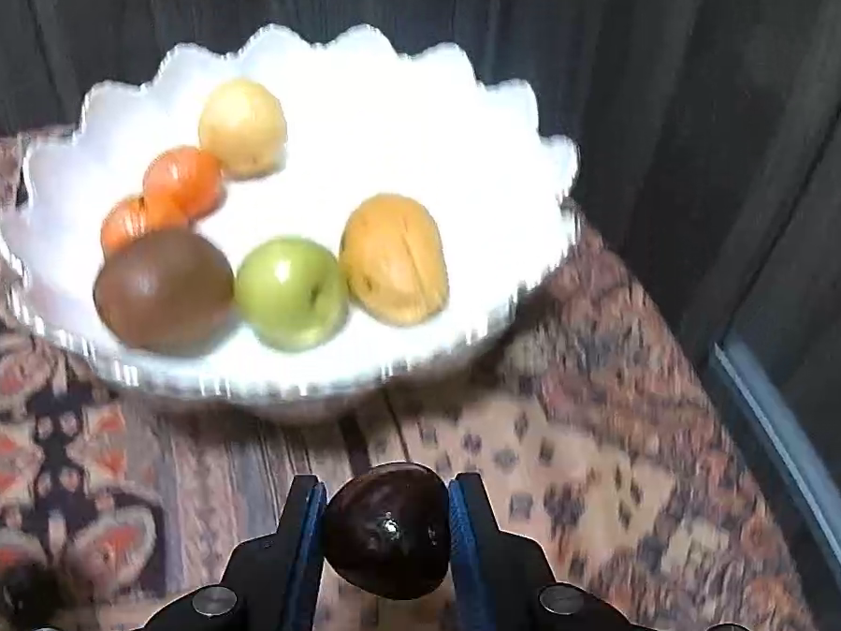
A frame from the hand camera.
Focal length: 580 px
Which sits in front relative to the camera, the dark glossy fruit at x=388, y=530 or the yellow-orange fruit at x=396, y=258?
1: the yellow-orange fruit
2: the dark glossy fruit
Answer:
2
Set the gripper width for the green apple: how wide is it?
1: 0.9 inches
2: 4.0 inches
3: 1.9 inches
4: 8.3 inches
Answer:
3
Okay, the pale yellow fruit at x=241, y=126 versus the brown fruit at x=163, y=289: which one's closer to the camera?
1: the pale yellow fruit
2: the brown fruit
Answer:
2
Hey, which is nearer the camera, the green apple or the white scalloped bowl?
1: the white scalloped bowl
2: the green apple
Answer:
2
